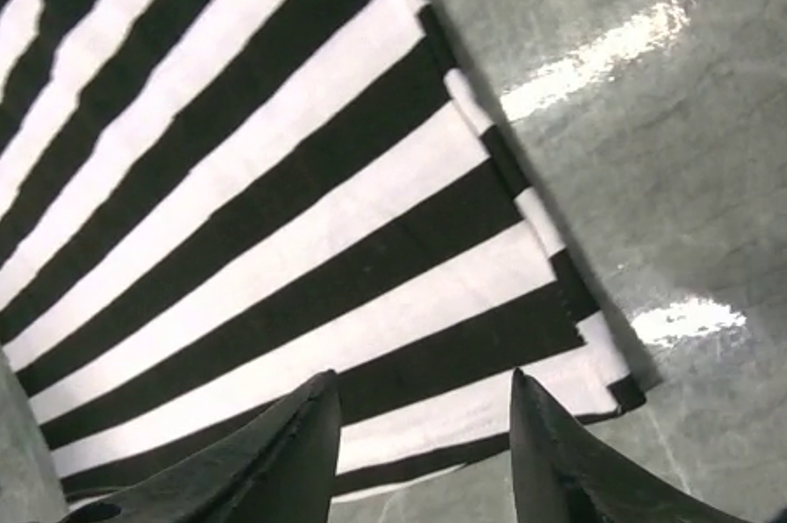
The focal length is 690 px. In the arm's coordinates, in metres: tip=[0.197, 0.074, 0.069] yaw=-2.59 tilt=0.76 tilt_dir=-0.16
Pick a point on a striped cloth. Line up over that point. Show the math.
Striped cloth: at (213, 166)
Going straight down, the gripper lands at: (554, 300)
Gap right in the image ≈ -0.145 m
Gap up in the image ≈ 0.021 m
Image right, in the arm's axes = (cos(yaw), sin(yaw)) = (cos(-2.59), sin(-2.59)) = (-0.852, -0.524)
Image up, in the arm's axes = (-sin(yaw), cos(yaw)) = (0.524, -0.852)
Move = gap right × image right + gap up × image up = -0.145 × (-0.852, -0.524) + 0.021 × (0.524, -0.852) = (0.135, 0.058) m
Goal = tip + move = (0.197, 0.074) + (0.135, 0.058) = (0.332, 0.132) m
Length of the move = √(0.135² + 0.058²) = 0.147 m
Lined up before the move (within 0.02 m)? 0.147 ≥ 0.02, so no
